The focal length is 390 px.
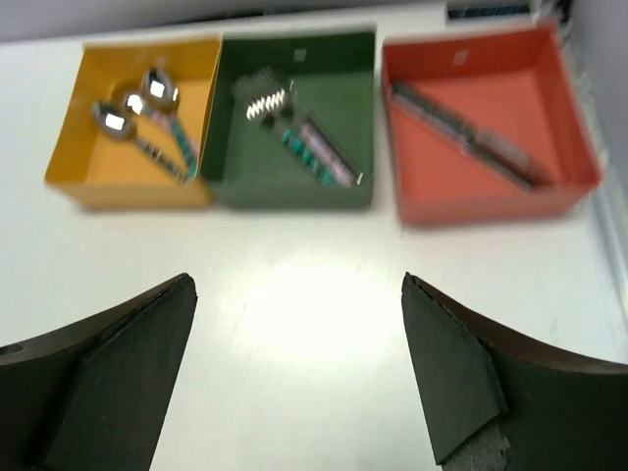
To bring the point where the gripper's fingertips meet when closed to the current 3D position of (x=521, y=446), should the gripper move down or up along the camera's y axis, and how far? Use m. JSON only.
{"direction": "down", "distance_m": 0.020}

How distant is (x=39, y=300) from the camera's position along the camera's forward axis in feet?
1.44

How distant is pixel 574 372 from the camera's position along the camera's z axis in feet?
0.19

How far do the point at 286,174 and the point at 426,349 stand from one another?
359mm

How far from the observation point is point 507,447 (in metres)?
0.07

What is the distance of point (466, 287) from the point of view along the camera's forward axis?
0.38 m

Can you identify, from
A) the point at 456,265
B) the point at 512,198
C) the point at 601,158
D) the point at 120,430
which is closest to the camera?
the point at 120,430

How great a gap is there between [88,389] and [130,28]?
0.66 meters

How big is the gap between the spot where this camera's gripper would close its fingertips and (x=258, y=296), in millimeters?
266

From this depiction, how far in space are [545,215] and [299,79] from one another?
1.092ft

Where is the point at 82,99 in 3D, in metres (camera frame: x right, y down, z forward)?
(-0.293, -0.179, 0.481)

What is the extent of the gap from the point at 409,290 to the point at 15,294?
49.3 centimetres

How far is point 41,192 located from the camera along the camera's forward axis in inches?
19.30

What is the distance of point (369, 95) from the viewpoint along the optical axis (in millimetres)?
476

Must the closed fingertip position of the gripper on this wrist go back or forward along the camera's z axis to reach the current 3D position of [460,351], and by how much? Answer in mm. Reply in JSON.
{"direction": "back", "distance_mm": 57}

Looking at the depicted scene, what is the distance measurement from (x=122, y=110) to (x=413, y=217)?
40.2cm

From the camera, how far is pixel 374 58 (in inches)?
18.39

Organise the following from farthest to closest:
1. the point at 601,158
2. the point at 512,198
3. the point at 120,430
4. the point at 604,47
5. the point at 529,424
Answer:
1. the point at 604,47
2. the point at 601,158
3. the point at 512,198
4. the point at 120,430
5. the point at 529,424

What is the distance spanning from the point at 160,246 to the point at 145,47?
0.26 m

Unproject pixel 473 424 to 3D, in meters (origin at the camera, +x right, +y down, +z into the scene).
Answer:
(0.035, 0.041, 0.085)

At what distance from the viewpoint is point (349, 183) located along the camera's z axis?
1.397ft

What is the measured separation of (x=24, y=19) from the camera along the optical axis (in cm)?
56.5

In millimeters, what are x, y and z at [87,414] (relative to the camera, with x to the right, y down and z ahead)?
(-47, 36, 79)

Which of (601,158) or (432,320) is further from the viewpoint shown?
(601,158)

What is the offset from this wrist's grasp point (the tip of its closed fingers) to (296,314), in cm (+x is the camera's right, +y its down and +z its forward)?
(-1.2, 5.8, 24.5)

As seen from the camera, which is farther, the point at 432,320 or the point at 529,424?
the point at 432,320

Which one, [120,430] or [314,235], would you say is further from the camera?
[314,235]
